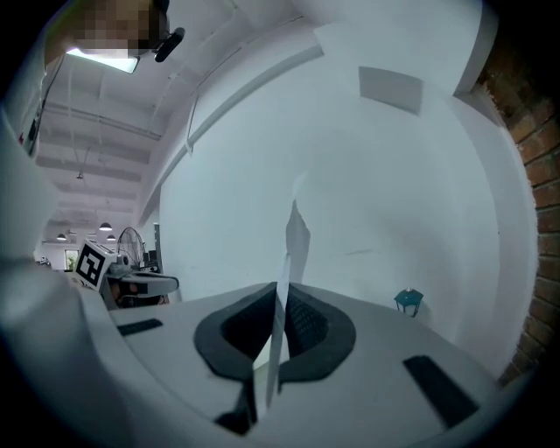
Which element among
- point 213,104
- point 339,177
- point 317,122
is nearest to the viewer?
point 339,177

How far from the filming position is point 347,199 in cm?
39.7

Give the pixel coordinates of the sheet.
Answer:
(296, 232)

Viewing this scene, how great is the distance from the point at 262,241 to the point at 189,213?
73.0cm

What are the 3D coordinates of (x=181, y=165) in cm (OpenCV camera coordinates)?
(-99.2, -55.3, 109.3)

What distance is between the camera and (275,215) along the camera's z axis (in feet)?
1.732

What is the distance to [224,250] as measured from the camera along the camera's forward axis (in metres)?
0.666

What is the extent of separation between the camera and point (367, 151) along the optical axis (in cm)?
36.6

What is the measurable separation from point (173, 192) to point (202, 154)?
0.609 metres

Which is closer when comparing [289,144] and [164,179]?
[289,144]

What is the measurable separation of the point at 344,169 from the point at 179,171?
1.455 meters

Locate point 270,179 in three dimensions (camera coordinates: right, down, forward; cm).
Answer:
(-4.0, -17.6, 55.2)

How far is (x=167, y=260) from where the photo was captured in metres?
1.181

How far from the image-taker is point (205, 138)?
0.894 metres

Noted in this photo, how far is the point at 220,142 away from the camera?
769 mm

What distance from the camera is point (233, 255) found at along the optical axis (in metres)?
0.631

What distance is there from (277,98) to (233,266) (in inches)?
36.59

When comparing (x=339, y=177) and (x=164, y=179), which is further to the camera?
(x=164, y=179)
